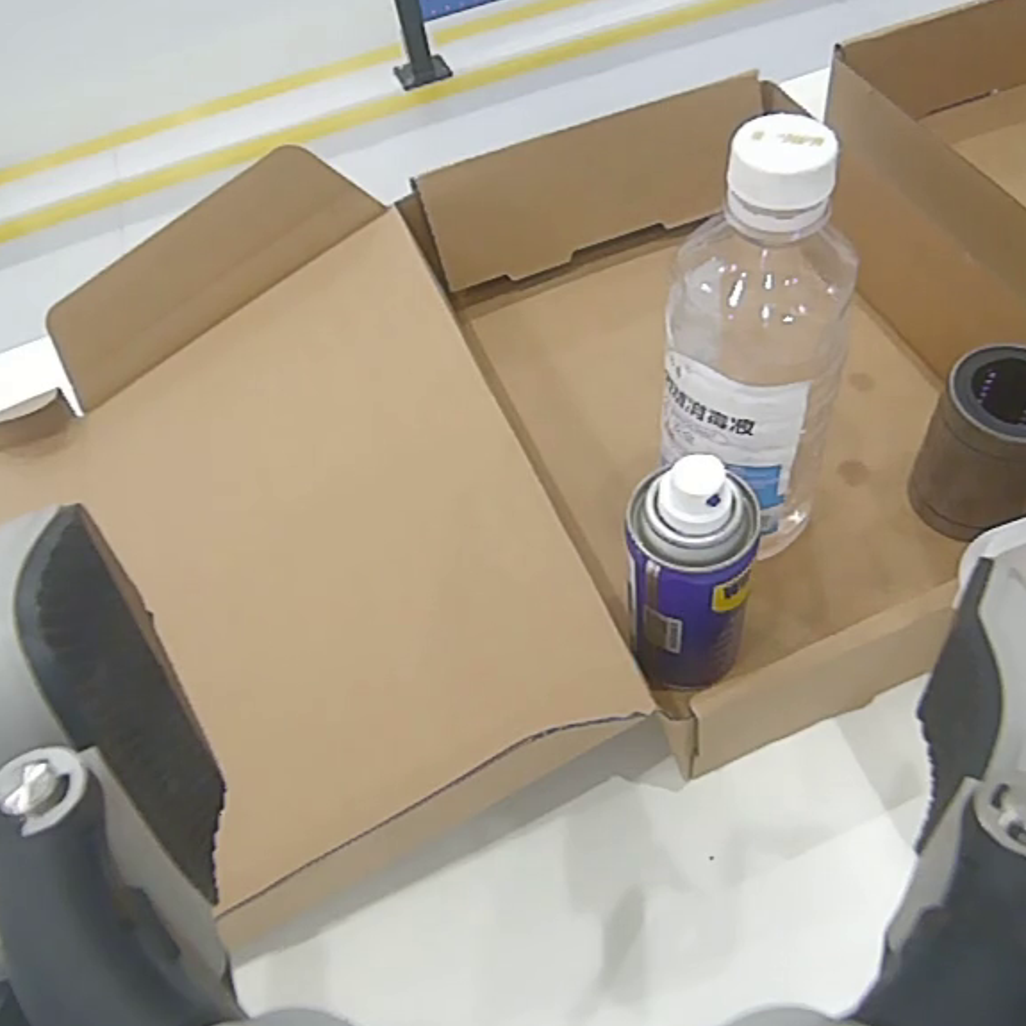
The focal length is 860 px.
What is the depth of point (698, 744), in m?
0.29
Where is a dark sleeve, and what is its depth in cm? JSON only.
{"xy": [1001, 434], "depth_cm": 31.2}
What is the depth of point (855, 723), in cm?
33.0
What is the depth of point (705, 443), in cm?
30.7
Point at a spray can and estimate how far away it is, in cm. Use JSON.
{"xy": [689, 573], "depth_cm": 27.0}
